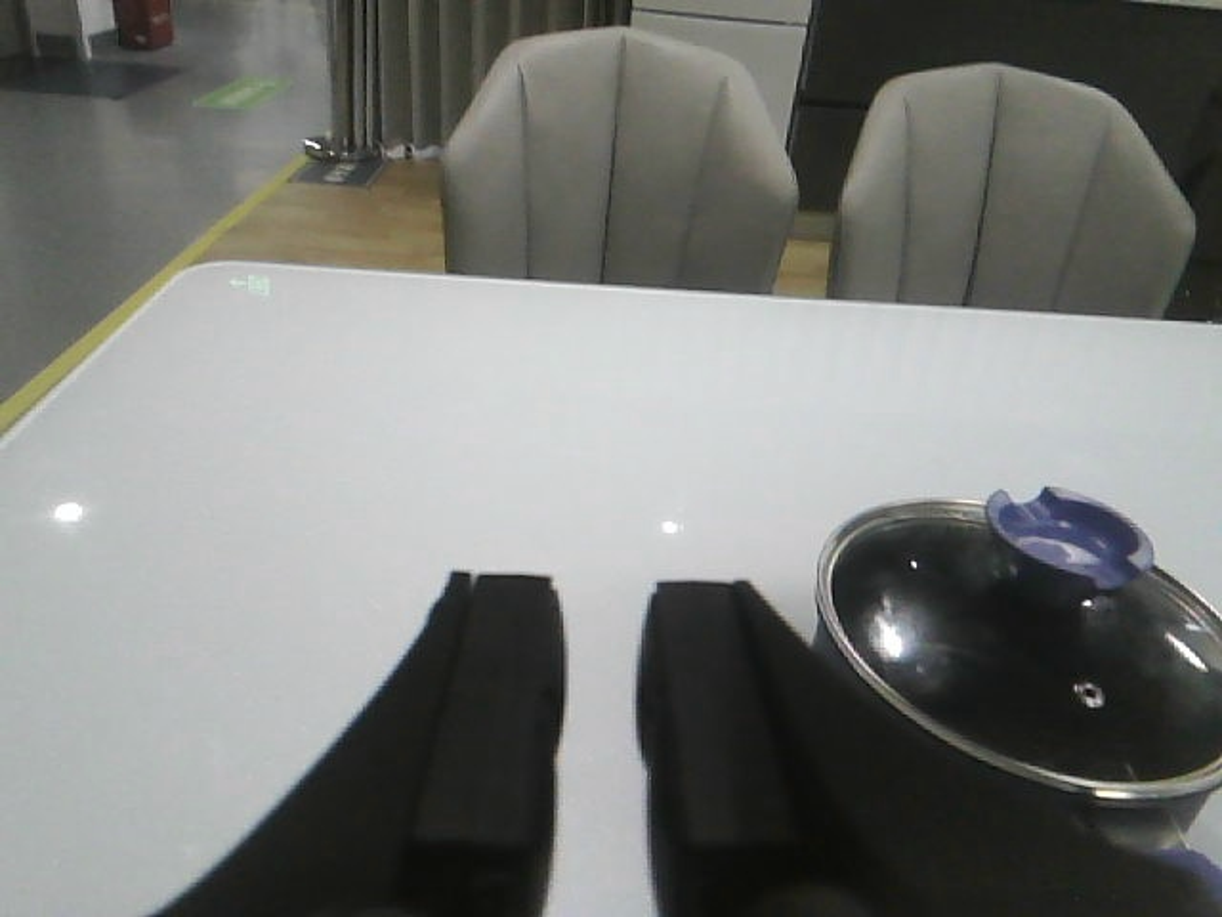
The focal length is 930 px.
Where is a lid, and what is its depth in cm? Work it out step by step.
Pixel: (1020, 629)
Endpoints: (1019, 505), (1019, 772)
Size in the image = 772 - 505 = 267 px
Real size ≈ 10.3 cm
Distance = focal length · real size / size in the image = 930 · 10.3 / 267 = 35.9 cm
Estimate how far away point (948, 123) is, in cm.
128.9
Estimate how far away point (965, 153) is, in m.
1.301
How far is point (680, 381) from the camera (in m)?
0.753
